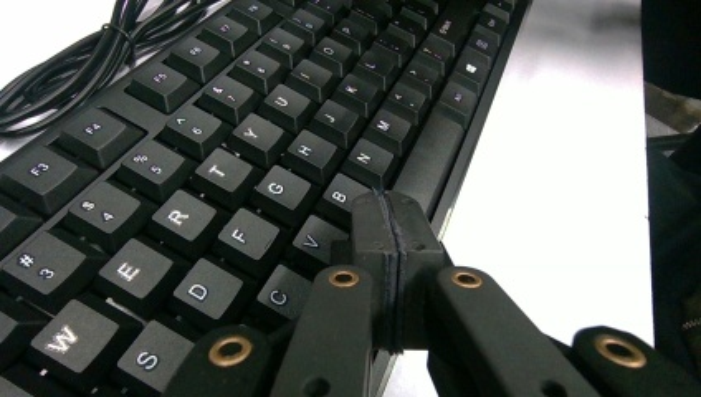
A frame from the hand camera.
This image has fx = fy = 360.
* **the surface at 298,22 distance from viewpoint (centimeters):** 16.1
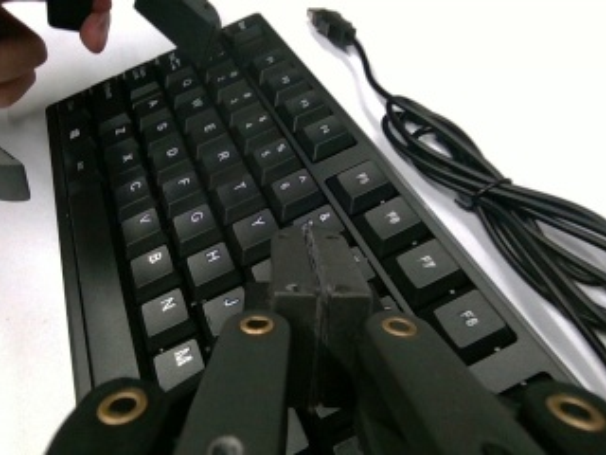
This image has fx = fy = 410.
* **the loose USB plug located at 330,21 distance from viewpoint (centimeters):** 22.8
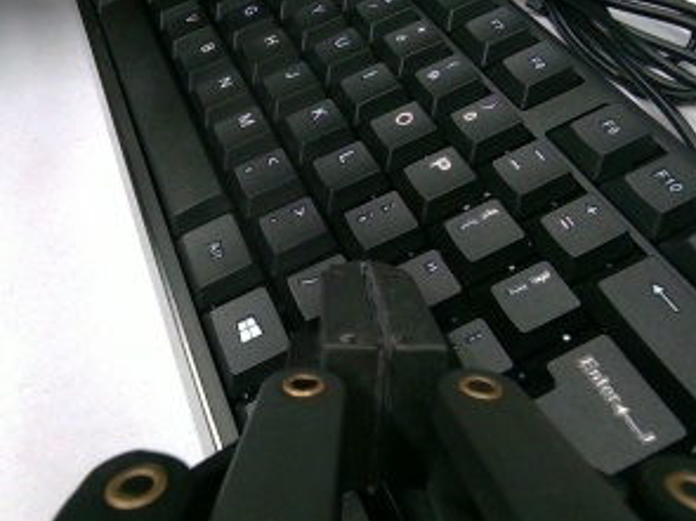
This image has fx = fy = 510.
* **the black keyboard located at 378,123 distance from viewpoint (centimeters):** 13.9
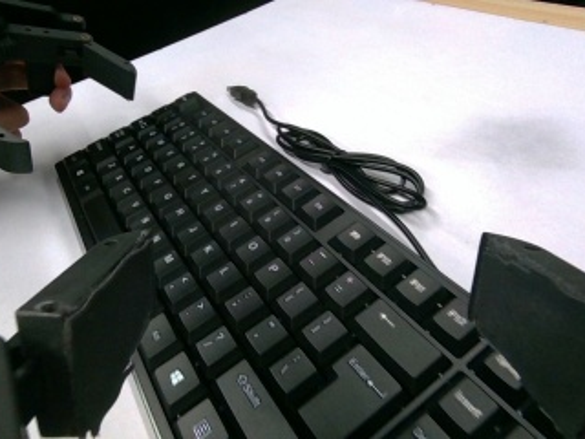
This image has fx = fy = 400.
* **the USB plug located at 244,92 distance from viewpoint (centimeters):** 34.0
